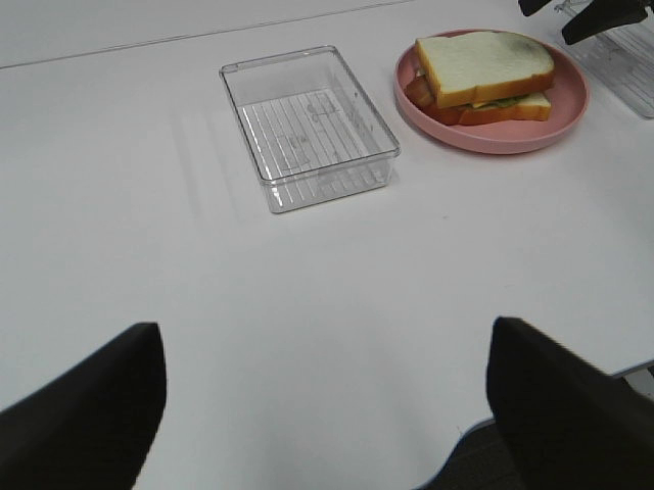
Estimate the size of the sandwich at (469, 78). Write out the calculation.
Actual size ≈ 14.4 cm
Edges: (415, 78), (553, 78)
Apparent size = 553 - 415 = 138 px
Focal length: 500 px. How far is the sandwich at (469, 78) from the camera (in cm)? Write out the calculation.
Depth = focal length × actual size / apparent size = 500 × 14.4 / 138 = 52.2 cm
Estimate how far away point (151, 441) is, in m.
0.11
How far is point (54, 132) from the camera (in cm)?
54.8
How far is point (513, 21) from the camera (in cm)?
70.1
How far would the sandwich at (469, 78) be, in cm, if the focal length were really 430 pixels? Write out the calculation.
Depth = focal length × actual size / apparent size = 430 × 14.4 / 138 = 44.9 cm
